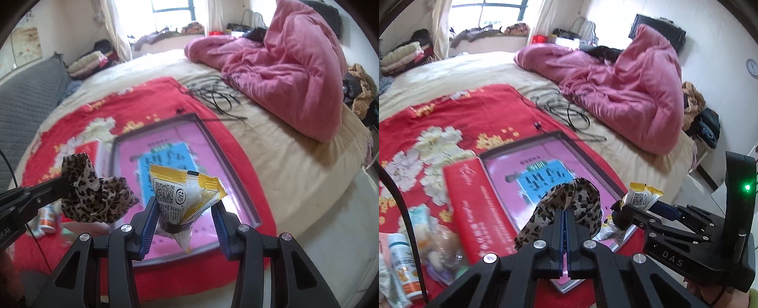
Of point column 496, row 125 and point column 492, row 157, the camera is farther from point column 496, row 125.
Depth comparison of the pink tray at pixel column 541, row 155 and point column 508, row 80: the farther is point column 508, row 80.
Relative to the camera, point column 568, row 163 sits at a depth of 37.9 cm.
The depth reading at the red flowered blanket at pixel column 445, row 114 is 40.0 cm.
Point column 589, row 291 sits 18.5 cm from the camera.
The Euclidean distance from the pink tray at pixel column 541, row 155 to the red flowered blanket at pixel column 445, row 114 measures 37.2 cm.
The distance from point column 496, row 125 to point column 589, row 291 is 46.3 cm.
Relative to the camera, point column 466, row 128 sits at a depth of 38.3 cm.
